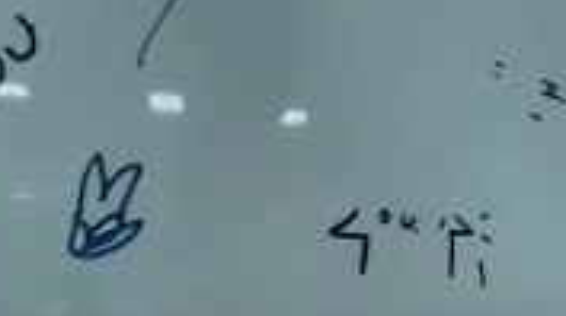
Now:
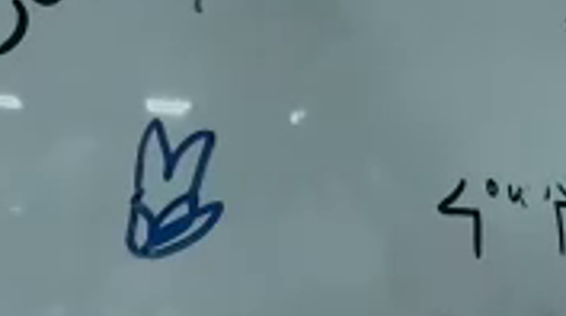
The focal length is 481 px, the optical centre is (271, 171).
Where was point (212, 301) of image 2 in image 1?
[128, 293]
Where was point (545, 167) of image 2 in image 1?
[447, 198]
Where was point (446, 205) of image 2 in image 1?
[337, 230]
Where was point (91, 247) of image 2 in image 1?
[42, 254]
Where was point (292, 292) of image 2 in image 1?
[192, 291]
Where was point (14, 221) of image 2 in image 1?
out of view
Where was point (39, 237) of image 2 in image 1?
[5, 239]
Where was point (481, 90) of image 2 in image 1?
[388, 131]
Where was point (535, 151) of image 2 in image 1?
[435, 185]
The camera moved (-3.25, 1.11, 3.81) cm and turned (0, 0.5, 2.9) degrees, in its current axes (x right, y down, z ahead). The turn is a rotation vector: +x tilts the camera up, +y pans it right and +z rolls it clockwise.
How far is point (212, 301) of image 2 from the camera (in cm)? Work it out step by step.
Match in image 1: (128, 293)
Lens distortion: small
Without the rotation = (128, 293) rotated by (0, -0.5, -2.9) degrees = (130, 301)
Parallax in x = 130 - 212 = -82 px
Pixels from centre = 130 - 271 = -141 px
Depth = (focal length × move right - pixels from centre × move ahead) / parallax = (481 × (-3.25) - (-141) × 3.81) / (-82) = (-1563.25 - (-537.21)) / (-82) = -1026.04 / (-82) = 12.5 cm
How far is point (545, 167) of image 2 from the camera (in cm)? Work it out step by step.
Match in image 1: (447, 198)
Lens distortion: too large to triangulate
Depth ≈ 18.4 cm
